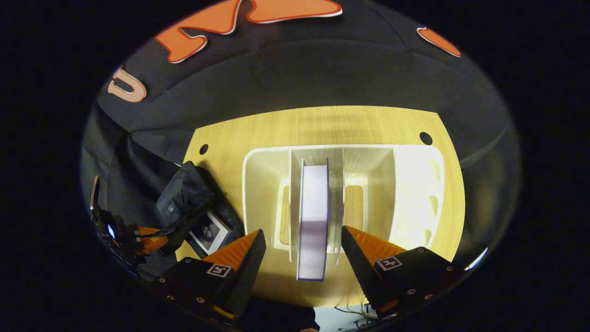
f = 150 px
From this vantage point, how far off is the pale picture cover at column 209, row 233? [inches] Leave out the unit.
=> 13.9
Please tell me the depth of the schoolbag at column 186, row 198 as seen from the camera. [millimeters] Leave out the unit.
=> 366
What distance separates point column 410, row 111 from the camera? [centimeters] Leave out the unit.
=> 36.0
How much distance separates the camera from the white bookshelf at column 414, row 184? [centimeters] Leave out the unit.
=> 17.6
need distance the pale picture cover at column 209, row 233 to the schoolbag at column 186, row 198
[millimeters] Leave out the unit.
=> 142
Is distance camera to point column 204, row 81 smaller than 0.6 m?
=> Yes
